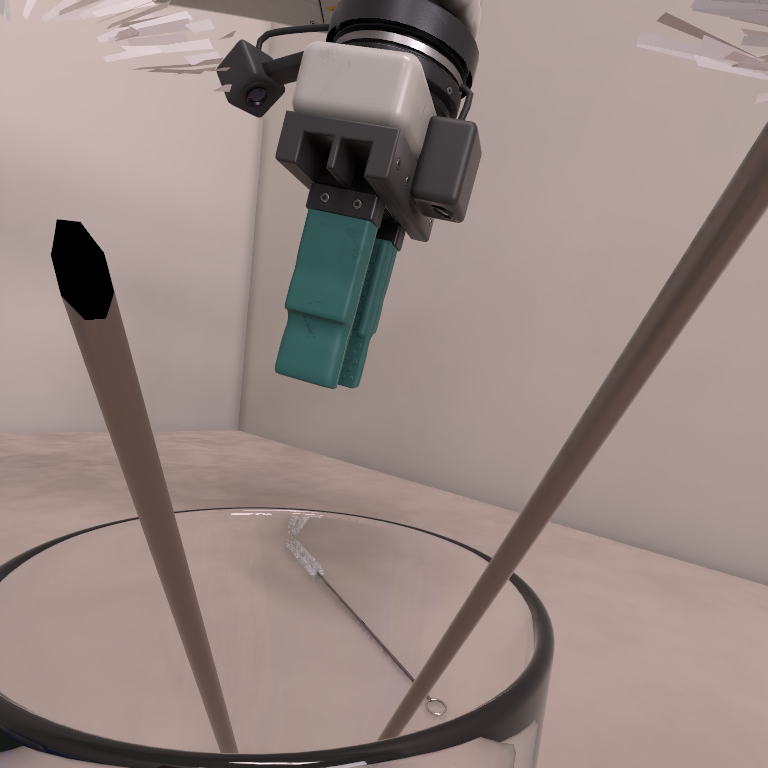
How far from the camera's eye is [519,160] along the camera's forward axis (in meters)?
0.58

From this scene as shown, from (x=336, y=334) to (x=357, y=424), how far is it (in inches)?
20.72

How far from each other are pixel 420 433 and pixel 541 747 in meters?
0.48

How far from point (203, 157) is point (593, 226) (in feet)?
2.27

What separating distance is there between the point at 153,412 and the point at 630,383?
0.96 meters

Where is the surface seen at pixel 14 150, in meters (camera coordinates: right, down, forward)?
(-0.509, -0.321, 0.749)

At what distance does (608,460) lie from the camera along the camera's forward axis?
494 mm

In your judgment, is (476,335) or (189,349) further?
(189,349)

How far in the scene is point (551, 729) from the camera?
0.650 ft

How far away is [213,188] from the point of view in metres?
0.94

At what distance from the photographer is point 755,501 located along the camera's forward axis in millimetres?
409

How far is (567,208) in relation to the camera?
53.6 cm

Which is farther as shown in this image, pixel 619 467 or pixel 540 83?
pixel 540 83

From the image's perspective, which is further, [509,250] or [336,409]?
[336,409]

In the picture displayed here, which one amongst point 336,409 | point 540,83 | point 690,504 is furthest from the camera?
point 336,409

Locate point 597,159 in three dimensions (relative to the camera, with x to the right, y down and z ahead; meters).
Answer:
(0.202, -0.213, 0.515)

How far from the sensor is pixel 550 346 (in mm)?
542

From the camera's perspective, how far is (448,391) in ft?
2.09

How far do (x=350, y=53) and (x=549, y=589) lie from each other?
0.30 m

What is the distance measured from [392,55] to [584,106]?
15.86 inches

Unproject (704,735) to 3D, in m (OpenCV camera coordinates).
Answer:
(0.119, 0.131, 0.202)

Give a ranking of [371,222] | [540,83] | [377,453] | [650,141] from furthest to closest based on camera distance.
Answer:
[377,453]
[540,83]
[650,141]
[371,222]

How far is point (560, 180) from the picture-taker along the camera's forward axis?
0.54 metres
